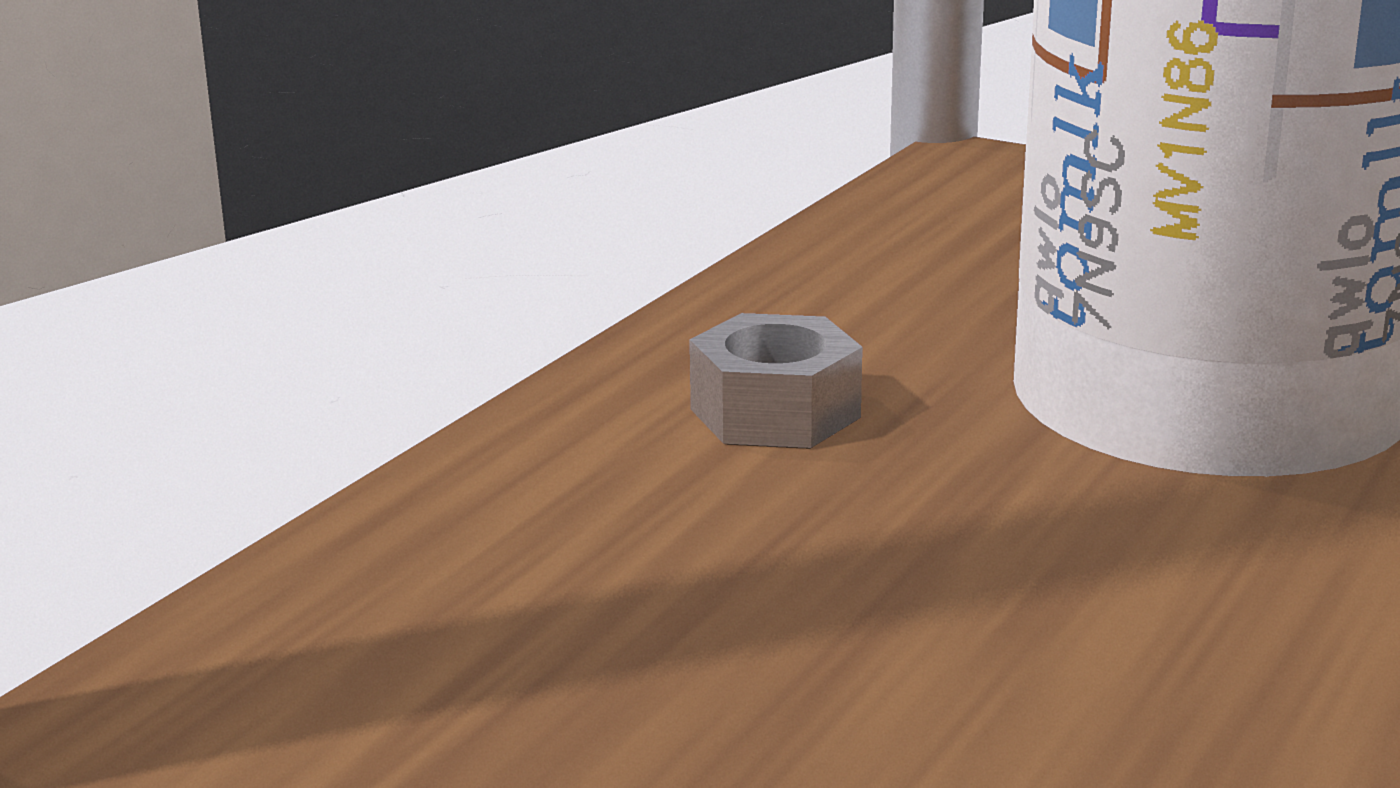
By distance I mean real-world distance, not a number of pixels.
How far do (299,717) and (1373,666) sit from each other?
108 mm

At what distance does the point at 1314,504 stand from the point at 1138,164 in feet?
0.148

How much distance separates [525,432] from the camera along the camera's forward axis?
25.8 cm

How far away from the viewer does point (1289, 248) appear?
0.759 feet

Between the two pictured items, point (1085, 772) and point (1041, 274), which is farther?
point (1041, 274)

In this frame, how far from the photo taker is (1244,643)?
20.9 cm

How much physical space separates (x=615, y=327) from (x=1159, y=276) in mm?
85

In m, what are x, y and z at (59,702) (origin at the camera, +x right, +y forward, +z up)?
(-0.064, 0.202, -0.031)

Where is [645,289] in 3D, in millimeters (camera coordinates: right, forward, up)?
(-9, 345, 18)

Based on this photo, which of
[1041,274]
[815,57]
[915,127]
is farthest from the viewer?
[815,57]

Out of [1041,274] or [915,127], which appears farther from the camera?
[915,127]

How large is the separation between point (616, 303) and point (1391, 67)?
0.486 feet

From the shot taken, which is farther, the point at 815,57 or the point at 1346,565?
the point at 815,57

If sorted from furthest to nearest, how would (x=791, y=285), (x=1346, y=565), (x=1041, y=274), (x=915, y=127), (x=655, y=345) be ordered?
1. (x=915, y=127)
2. (x=791, y=285)
3. (x=655, y=345)
4. (x=1041, y=274)
5. (x=1346, y=565)

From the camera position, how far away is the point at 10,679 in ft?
0.770

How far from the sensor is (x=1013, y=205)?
1.100 feet

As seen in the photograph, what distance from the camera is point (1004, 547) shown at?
22.8cm

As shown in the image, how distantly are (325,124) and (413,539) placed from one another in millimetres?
3239

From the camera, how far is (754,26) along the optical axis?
394.7 centimetres

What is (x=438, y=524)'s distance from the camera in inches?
9.26

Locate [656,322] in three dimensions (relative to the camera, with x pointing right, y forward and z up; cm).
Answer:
(-0.6, 29.1, 1.0)

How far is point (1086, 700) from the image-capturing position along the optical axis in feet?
0.655

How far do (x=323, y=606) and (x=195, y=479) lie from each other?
71mm
